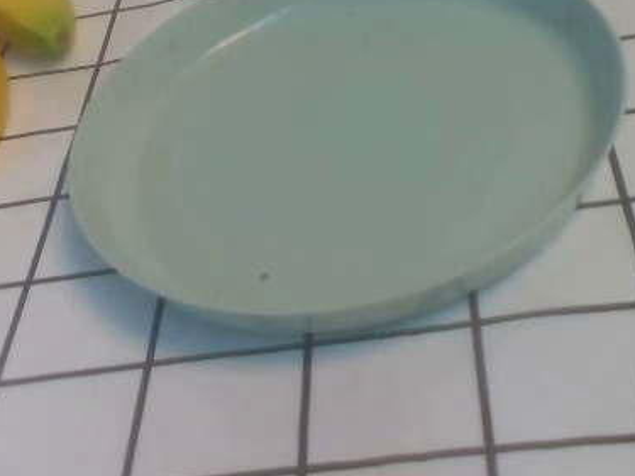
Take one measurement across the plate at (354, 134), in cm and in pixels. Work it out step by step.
True span ≈ 18.0 cm
Edges: (76, 214), (622, 65)
Span in pixels = √((622 - 76)² + (214 - 65)²) = 566 px
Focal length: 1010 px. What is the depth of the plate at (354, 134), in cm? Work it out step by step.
Depth = focal length · true span / span in pixels = 1010 · 18.0 / 566 = 32.1 cm
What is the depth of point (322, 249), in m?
0.306
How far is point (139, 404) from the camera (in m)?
0.281
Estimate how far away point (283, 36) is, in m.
0.396
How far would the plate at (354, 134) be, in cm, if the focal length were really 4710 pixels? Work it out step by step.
Depth = focal length · true span / span in pixels = 4710 · 18.0 / 566 = 149.8 cm
